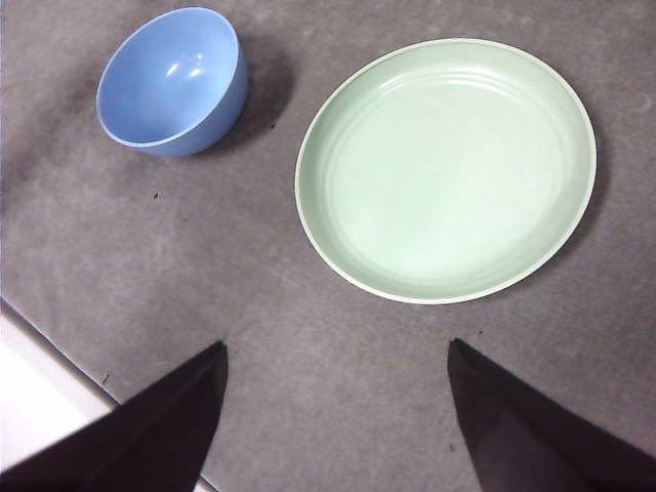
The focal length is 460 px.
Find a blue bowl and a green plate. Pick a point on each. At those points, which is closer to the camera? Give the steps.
Blue bowl: at (174, 84), depth ≈ 43.8 cm
Green plate: at (445, 166), depth ≈ 33.9 cm
Depths: 33.9 < 43.8
Closer to the camera: green plate
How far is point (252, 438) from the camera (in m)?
0.316
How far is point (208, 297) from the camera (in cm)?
36.3
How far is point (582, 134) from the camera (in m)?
0.296
